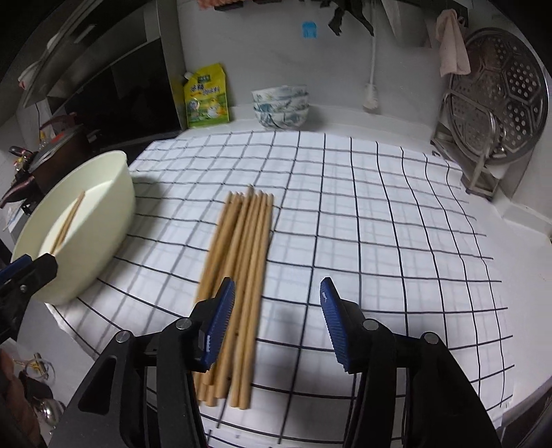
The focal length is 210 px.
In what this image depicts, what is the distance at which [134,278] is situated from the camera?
0.20 m

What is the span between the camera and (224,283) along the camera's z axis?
0.11m

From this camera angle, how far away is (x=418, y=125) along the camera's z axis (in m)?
0.40

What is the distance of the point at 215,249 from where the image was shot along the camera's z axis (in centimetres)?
21.5

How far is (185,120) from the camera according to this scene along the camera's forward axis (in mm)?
487

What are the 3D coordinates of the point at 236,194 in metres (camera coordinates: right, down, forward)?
(-0.054, -0.054, 0.275)

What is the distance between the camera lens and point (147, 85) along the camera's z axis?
380 millimetres

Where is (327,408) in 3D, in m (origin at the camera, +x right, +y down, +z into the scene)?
(0.037, 0.128, 0.115)

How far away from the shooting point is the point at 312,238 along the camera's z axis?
0.22 metres

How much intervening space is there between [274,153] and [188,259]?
23.3 centimetres

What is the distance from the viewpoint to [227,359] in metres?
0.14

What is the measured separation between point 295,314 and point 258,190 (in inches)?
6.93

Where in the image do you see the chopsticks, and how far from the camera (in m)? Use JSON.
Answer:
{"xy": [242, 269], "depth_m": 0.198}

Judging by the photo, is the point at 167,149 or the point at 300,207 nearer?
the point at 300,207

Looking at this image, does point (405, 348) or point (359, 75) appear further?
point (359, 75)

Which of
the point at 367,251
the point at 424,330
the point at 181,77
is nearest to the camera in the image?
the point at 424,330

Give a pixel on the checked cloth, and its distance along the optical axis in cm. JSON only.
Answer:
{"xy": [380, 207], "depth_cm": 25.1}

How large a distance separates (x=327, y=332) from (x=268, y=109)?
37.8 cm

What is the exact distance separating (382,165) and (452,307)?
0.822ft
